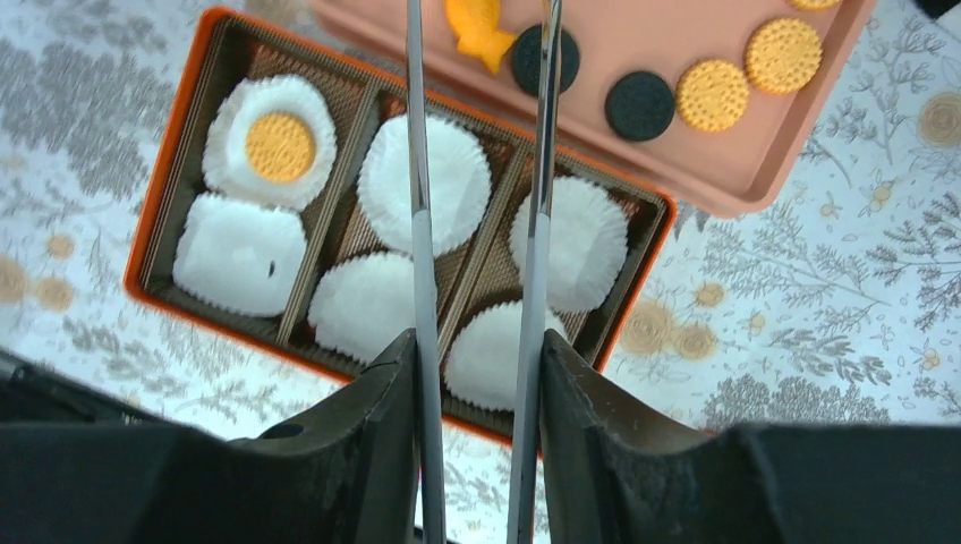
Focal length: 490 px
(1) After exchanging the two side halves of this picture, would the right half contain the part of the pink tray at (x=722, y=169)?
Solution: No.
(2) Bucketing x into two bins where bin 0 is the right half, which does the part of the pink tray at (x=722, y=169) fall in, column 0 or column 1?
Solution: Column 0.
(3) For a person standing where the camera is and facing the same way, which hand, right or left, is farther from the black cookie at (x=638, y=104)?
Solution: Left.
